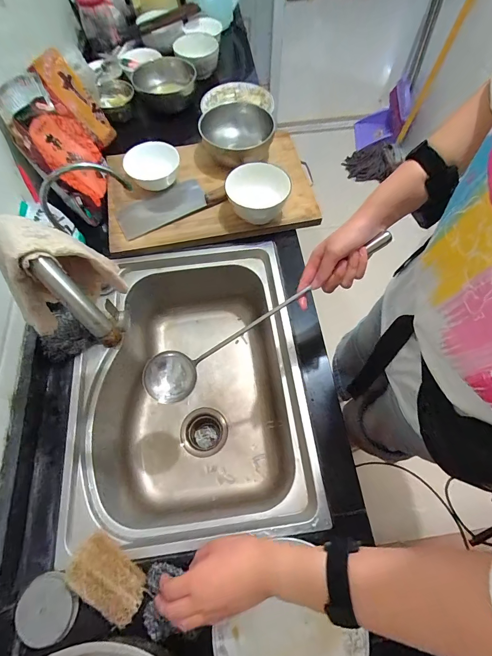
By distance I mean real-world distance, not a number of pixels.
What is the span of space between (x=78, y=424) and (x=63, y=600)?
0.24 meters

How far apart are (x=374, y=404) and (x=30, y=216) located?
801 millimetres

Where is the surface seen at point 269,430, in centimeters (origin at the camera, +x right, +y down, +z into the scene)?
(5.1, 22.4, 69.3)

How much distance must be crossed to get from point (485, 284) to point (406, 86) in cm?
191.9

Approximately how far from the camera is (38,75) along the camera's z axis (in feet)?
2.28

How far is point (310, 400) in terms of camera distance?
1.821 ft

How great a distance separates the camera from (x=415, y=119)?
1.61m

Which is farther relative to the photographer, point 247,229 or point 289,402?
point 247,229

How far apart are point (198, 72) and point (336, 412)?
3.484 ft

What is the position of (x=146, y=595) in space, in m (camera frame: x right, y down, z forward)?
(-0.132, 0.355, 0.420)

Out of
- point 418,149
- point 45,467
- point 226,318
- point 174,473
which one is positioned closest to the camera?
point 418,149

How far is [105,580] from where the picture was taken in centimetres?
41.6

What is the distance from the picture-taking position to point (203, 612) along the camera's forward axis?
339 millimetres

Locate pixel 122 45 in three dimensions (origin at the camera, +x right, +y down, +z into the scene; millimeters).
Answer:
(-418, -952, 1071)

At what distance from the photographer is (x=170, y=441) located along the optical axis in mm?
709

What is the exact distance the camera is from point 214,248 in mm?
700

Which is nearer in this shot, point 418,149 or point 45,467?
point 418,149

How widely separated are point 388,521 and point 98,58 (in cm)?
194.4

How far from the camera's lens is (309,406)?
55.2cm

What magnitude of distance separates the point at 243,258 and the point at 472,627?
62.7 cm

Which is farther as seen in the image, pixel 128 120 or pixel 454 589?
pixel 128 120

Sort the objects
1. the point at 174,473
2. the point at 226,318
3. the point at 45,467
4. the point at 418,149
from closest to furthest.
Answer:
the point at 418,149, the point at 45,467, the point at 174,473, the point at 226,318

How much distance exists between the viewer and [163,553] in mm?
462
